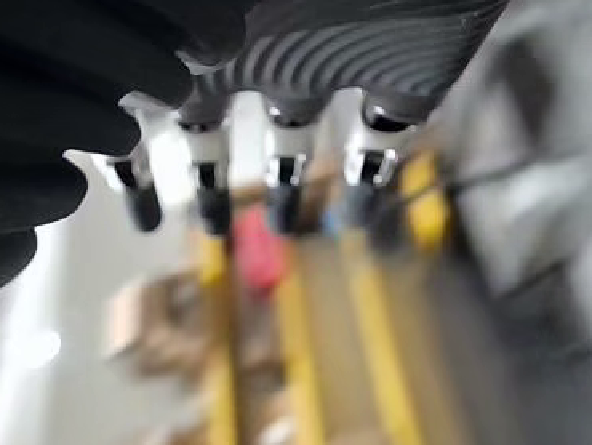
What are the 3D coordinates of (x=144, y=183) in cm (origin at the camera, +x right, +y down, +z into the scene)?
(-4.9, -1.3, 15.4)

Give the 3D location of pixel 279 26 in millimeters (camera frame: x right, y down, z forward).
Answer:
(-3, -31, 83)

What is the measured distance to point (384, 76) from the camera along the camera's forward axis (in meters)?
0.100

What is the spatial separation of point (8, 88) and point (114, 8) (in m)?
0.015

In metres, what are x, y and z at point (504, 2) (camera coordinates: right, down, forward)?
(0.032, -0.034, 0.087)

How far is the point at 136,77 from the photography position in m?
0.063

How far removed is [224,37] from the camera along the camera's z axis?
6.7 centimetres

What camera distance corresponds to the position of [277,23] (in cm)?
8.3

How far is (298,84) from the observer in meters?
0.100

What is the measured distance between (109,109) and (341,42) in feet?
0.141

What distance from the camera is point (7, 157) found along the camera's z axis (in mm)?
62

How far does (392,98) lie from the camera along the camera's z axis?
0.360 feet

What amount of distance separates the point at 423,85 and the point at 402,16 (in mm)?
22

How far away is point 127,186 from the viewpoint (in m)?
0.151

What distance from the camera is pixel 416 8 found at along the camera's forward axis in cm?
8.3
